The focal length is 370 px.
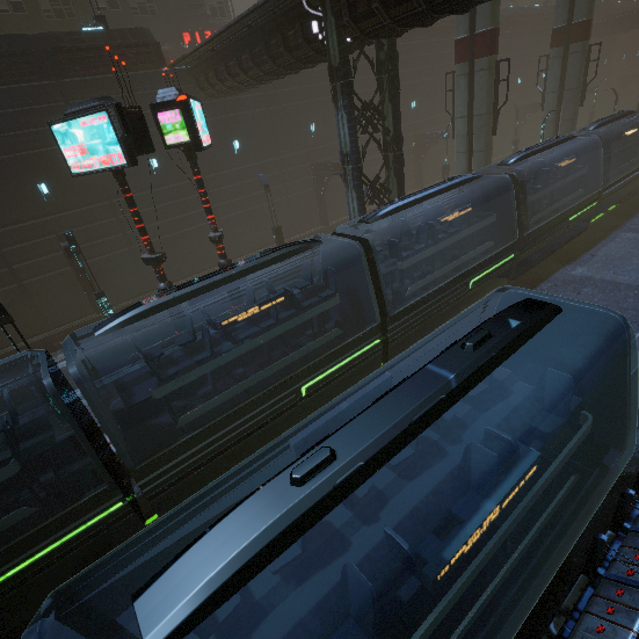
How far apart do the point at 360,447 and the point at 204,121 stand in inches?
523

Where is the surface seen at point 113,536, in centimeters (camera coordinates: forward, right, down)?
(846, -477, 501)

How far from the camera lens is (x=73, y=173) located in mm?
11316

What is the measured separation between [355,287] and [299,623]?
29.8 ft

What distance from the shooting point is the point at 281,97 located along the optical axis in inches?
1027

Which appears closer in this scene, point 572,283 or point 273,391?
point 273,391

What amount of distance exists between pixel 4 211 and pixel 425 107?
33768mm

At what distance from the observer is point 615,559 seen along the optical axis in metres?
6.73

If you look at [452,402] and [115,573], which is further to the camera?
[115,573]

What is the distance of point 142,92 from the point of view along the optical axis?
21059 mm

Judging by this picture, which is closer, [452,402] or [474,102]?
[452,402]

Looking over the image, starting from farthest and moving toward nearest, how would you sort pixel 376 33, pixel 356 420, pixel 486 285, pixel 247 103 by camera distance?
pixel 247 103 > pixel 486 285 > pixel 376 33 > pixel 356 420

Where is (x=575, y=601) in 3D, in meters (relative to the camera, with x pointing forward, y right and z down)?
(6.55, 4.52, 4.97)

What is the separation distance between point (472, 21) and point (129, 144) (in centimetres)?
1809

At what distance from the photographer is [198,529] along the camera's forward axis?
33.4 feet

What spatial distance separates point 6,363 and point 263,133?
2092 cm

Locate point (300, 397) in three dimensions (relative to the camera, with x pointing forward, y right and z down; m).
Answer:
(10.86, -0.55, 2.28)

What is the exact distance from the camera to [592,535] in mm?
7814

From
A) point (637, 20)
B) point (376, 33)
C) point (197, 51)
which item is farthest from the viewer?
point (637, 20)

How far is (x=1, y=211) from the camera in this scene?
62.2ft

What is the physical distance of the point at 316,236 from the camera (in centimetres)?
2902

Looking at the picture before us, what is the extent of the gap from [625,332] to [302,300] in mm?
7399

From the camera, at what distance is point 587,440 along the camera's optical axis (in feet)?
23.2
